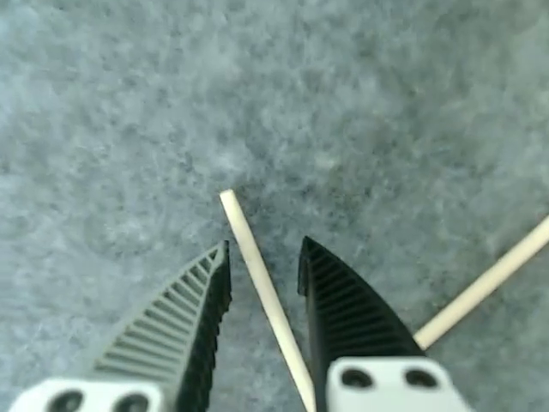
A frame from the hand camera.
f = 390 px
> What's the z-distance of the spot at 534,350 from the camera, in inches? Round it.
6in
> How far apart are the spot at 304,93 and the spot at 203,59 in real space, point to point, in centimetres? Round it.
3cm
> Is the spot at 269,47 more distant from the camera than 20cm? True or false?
False
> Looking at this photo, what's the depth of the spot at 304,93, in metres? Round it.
0.12m
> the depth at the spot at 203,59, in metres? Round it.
0.12m
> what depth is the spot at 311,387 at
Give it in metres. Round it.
0.15m
